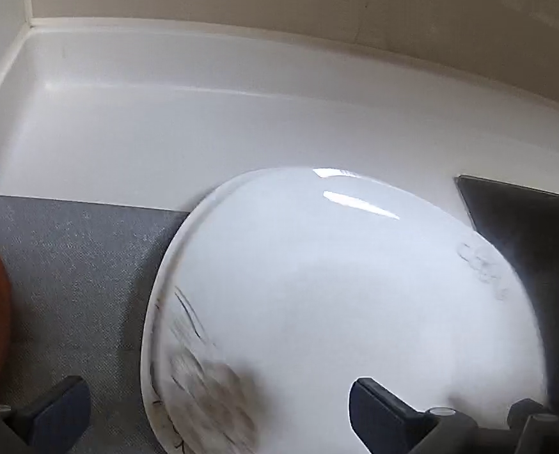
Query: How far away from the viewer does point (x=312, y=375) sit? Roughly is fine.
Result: Roughly 9 inches
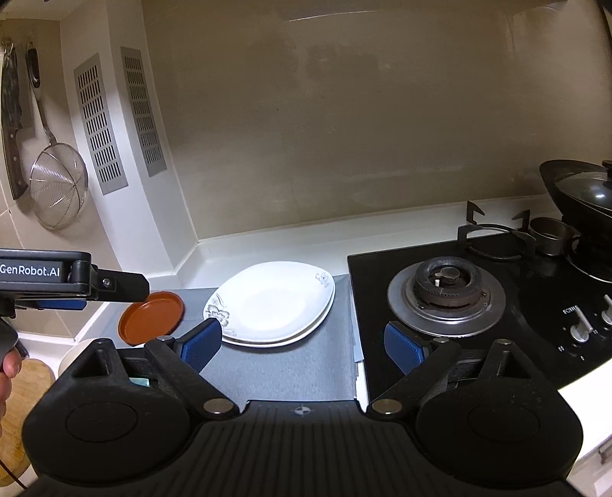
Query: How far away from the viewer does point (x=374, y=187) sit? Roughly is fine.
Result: Roughly 24 inches
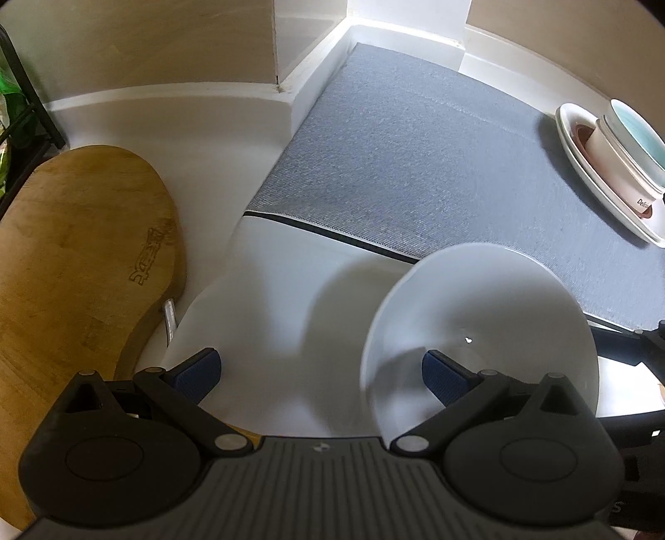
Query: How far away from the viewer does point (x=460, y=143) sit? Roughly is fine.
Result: Roughly 10 inches
